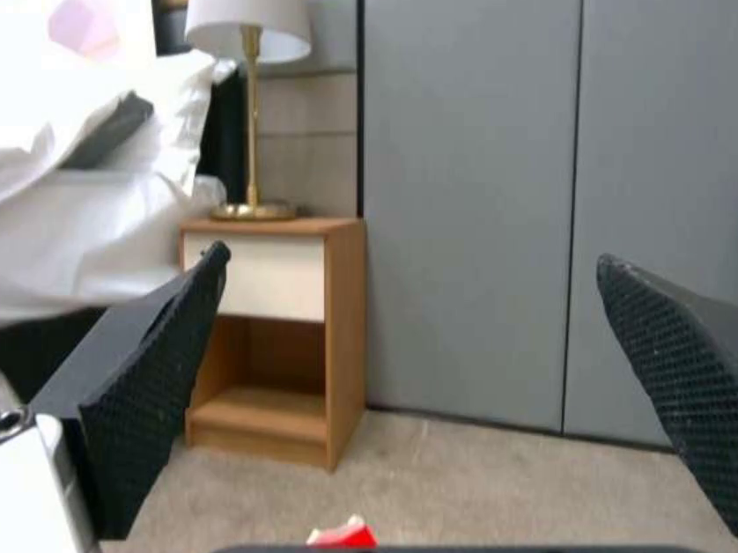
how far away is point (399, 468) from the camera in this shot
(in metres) 1.002 metres from the camera.
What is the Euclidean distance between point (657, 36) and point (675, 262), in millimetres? That's roughly 397 millimetres.
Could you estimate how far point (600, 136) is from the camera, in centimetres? I'd estimate 101.2 centimetres.
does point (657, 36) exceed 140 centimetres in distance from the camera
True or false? false
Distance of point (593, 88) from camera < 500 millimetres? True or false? false
